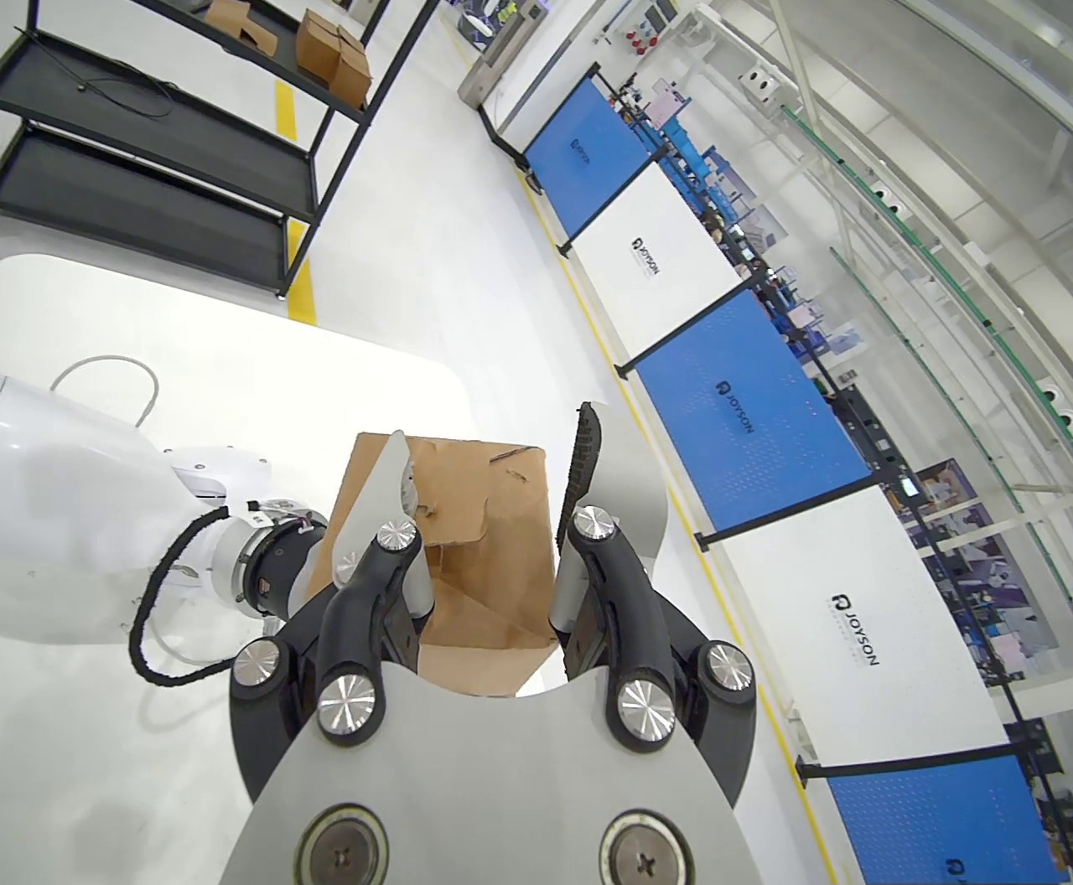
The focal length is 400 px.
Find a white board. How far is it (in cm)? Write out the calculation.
Pixel: (881, 674)
Edge pixels: (807, 511), (917, 756)
Span in pixels = √((917 − 807)² + (756 − 511)²) = 269 px
Real span ≈ 135.7 cm
Distance = focal length × real span / span in pixels = 400 × 135.7 / 269 = 201.8 cm
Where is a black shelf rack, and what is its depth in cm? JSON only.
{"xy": [165, 192], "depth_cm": 108.6}
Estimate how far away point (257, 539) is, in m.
0.253
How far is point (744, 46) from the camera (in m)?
3.822
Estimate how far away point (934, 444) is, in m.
3.347
